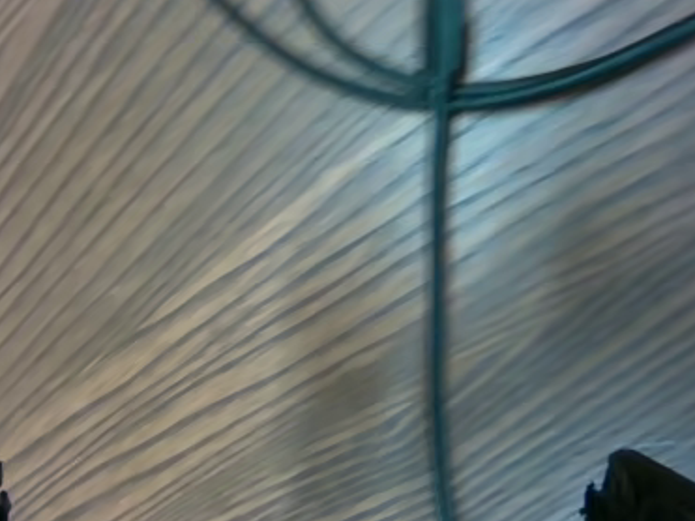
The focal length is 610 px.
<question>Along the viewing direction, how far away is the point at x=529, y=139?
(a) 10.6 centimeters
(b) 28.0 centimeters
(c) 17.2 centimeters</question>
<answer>(c) 17.2 centimeters</answer>
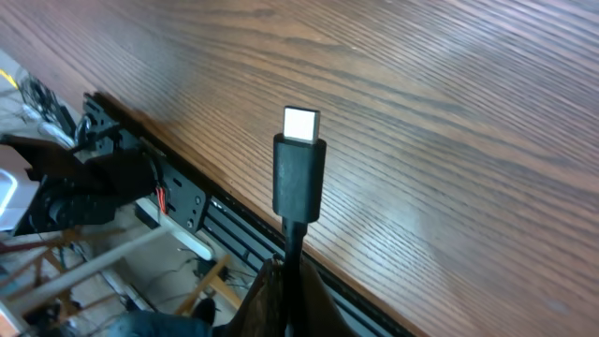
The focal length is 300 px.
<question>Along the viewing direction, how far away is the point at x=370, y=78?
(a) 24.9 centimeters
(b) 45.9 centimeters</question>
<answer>(a) 24.9 centimeters</answer>
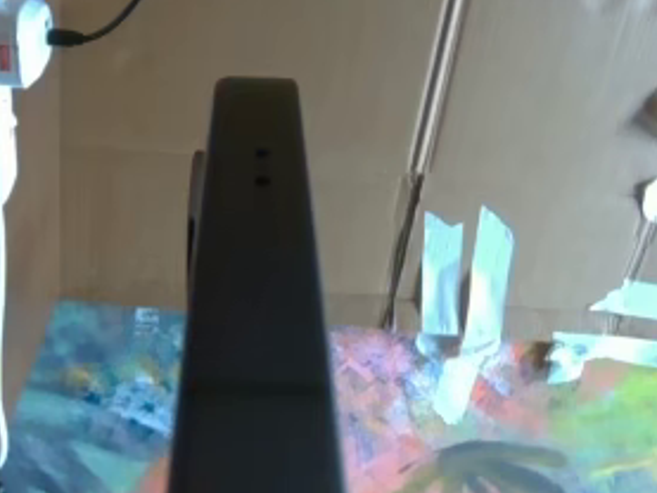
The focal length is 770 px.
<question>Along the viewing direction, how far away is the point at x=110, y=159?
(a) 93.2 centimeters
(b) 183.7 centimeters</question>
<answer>(a) 93.2 centimeters</answer>
